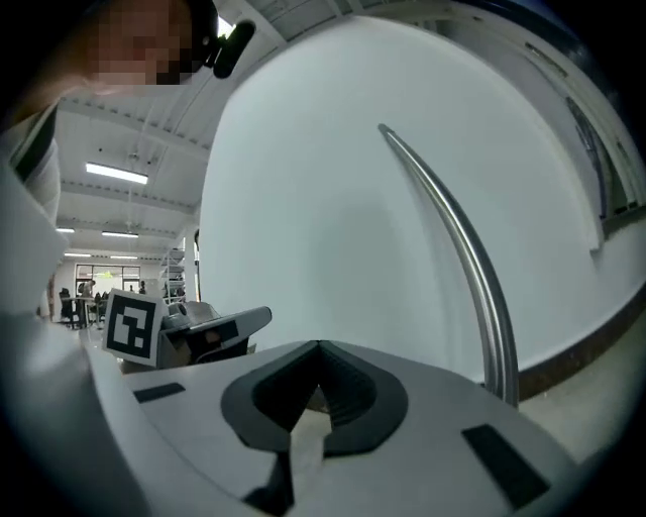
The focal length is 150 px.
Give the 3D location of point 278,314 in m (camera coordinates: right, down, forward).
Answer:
(-0.126, 0.156, 0.410)

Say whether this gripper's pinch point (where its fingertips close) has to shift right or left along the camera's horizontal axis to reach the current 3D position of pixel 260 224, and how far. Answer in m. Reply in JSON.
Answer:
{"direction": "left", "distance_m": 0.194}

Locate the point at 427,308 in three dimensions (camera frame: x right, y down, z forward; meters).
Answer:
(0.202, 0.094, 0.253)

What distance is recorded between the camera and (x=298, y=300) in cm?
38.3

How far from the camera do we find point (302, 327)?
1.215ft

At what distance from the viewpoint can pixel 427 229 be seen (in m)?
0.262

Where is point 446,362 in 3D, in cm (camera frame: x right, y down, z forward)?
(24.9, 20.6, 22.1)

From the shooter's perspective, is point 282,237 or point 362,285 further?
point 282,237

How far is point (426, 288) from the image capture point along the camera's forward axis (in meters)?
0.258

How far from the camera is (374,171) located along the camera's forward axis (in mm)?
316

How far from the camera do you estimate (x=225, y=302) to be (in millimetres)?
537

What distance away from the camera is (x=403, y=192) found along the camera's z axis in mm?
286

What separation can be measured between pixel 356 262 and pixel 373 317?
0.122 meters

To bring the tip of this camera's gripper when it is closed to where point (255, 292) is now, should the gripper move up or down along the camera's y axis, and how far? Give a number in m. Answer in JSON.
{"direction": "down", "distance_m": 0.051}

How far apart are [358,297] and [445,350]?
21.3 cm

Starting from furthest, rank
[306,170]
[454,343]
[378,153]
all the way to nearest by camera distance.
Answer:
1. [306,170]
2. [378,153]
3. [454,343]

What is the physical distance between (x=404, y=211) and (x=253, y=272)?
0.456 metres

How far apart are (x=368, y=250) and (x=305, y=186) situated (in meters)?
0.255

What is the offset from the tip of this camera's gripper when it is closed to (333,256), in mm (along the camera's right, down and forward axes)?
(33, -59, 242)

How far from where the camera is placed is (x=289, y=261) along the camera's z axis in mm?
407

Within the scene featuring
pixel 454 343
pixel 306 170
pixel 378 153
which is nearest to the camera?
pixel 454 343

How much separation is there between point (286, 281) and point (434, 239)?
1.191 feet

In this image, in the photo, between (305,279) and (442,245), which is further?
(305,279)

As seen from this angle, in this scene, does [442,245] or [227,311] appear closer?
[442,245]

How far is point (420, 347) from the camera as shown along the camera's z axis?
24.9cm

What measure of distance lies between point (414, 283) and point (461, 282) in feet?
0.309

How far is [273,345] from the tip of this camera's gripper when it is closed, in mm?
393
